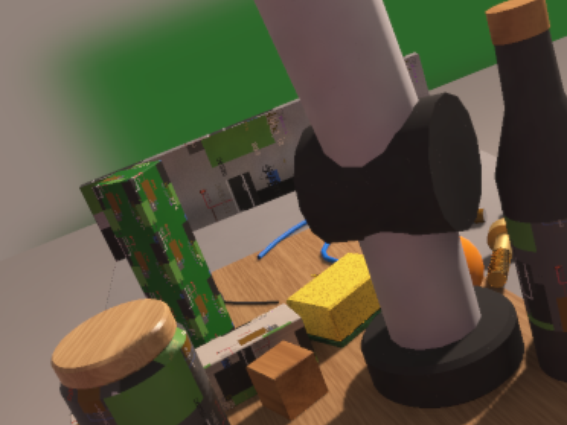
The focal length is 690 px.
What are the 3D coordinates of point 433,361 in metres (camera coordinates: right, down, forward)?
(0.098, 0.097, 0.442)

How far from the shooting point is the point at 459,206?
419 mm

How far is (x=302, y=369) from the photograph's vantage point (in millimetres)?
495

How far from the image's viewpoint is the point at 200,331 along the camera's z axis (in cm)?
57.2

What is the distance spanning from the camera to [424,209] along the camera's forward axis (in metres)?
0.400

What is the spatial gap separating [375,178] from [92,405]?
0.208m

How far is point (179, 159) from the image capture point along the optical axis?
1.023 meters

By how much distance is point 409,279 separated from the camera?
0.440 m

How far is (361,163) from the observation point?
411 mm

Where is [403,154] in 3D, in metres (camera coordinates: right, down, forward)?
(0.068, -0.033, 0.397)

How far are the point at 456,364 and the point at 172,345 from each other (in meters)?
0.181

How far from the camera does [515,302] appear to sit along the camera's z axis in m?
0.537
